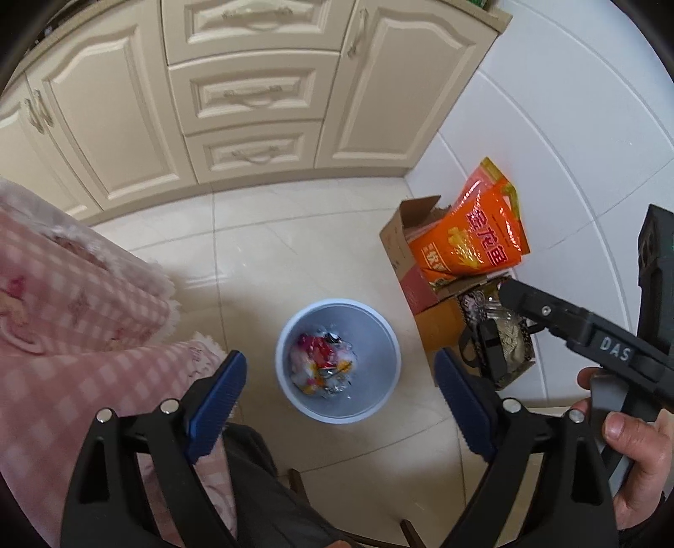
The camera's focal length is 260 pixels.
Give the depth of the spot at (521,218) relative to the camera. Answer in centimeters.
Roughly 55cm.
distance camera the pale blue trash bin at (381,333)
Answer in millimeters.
Roughly 540mm.
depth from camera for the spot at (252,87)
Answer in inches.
Roughly 19in.
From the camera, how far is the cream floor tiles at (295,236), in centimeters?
Roughly 84cm.
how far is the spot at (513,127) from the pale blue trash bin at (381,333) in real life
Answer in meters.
Roughly 0.64m.
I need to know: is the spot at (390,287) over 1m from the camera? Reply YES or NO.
NO.
